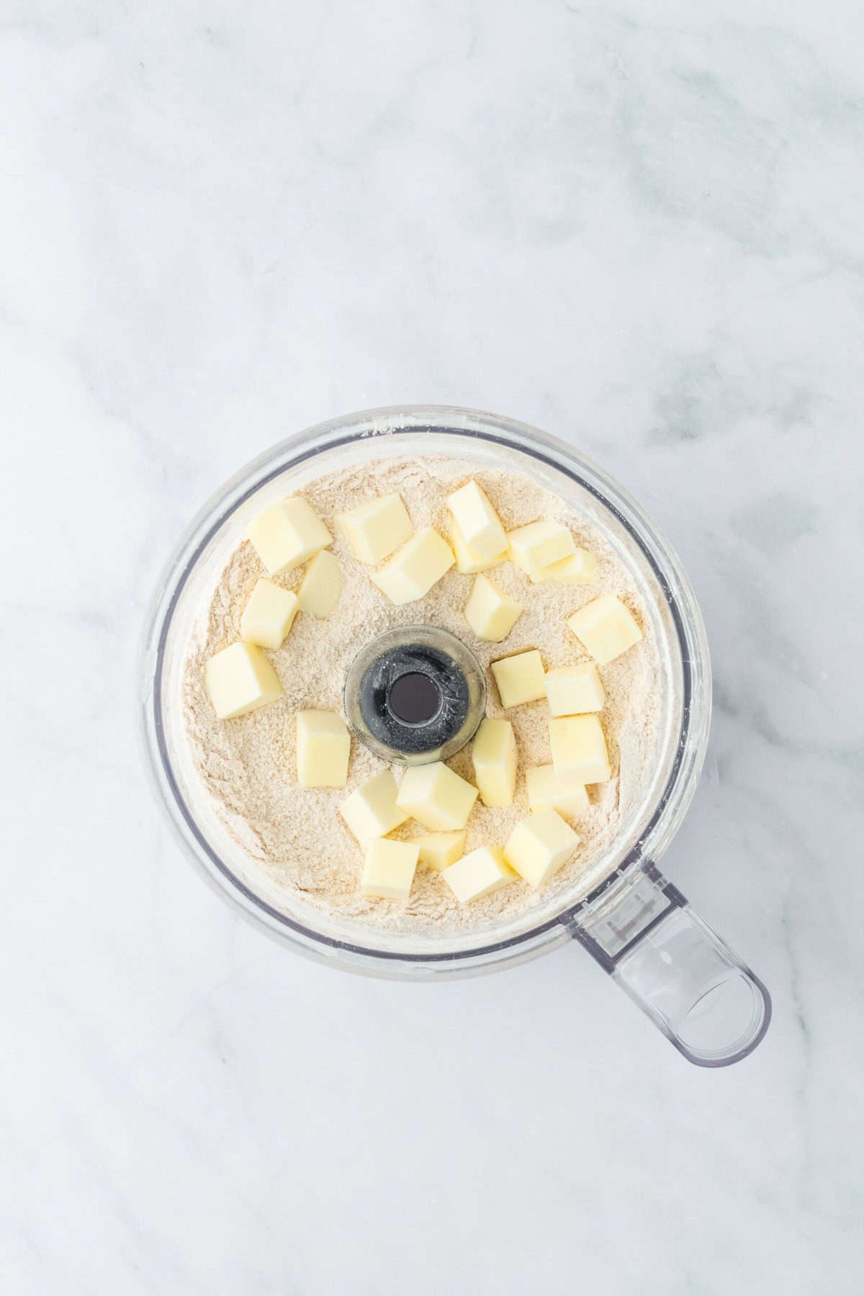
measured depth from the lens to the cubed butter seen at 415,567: 516 millimeters
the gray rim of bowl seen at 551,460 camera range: 524 millimeters
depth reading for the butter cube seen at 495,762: 525 millimeters
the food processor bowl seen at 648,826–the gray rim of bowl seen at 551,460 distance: 131 millimeters
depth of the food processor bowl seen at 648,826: 517 millimeters
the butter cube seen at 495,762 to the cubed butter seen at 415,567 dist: 74 millimeters
